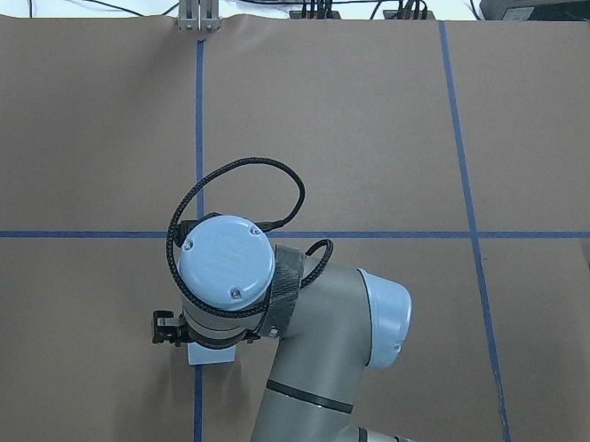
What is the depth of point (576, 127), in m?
0.978
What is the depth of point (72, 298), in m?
0.862
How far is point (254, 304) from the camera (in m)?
0.489
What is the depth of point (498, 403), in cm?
81.6
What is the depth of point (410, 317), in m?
0.490
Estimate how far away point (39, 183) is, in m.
0.930
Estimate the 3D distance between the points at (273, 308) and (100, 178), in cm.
53.2
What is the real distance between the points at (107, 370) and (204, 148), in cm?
37.3
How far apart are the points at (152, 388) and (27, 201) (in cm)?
34.2
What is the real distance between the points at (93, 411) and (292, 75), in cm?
61.6
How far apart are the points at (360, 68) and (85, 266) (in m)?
0.553
